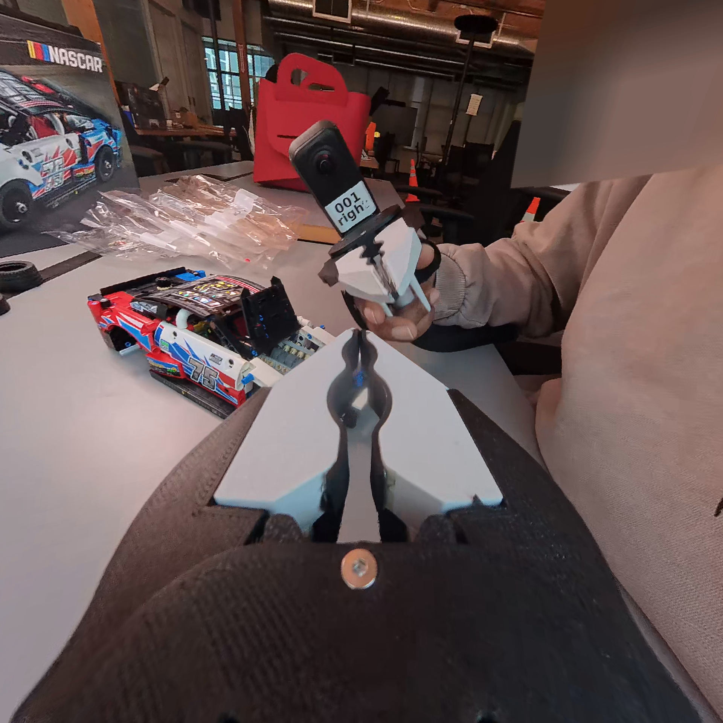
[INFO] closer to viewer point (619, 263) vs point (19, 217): point (619, 263)
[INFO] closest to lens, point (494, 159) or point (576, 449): point (576, 449)
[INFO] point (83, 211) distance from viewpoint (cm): 49
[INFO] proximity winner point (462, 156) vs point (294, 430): point (294, 430)
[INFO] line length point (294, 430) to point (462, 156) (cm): 507
